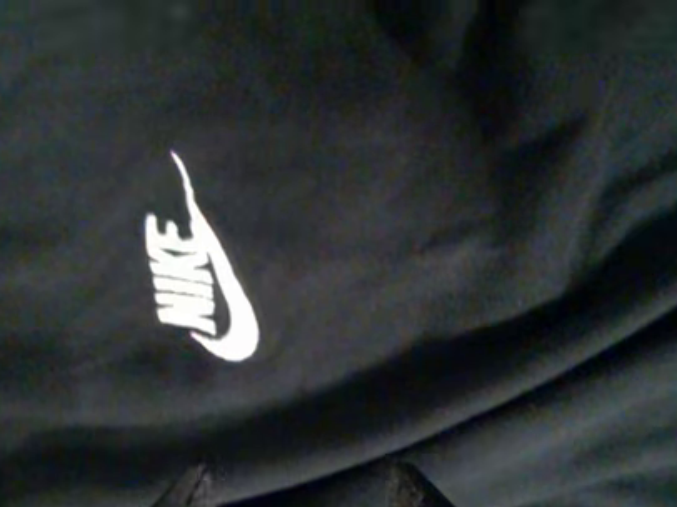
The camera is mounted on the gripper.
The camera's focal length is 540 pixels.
**Should the camera swing right or left to carry the cloth at x=522, y=200 away from the centre of the view?
[A] left
[B] right**
A

**Could the gripper sweep through the whole right half of the photo and hit the white chest logo at x=202, y=284?
[A] yes
[B] no**
B

